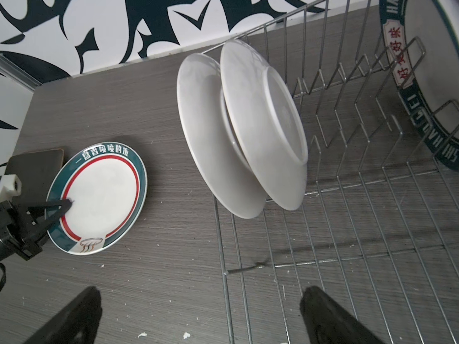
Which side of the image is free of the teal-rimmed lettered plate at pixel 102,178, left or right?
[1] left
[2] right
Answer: 2
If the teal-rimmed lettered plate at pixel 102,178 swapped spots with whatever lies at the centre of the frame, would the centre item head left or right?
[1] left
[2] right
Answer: 1
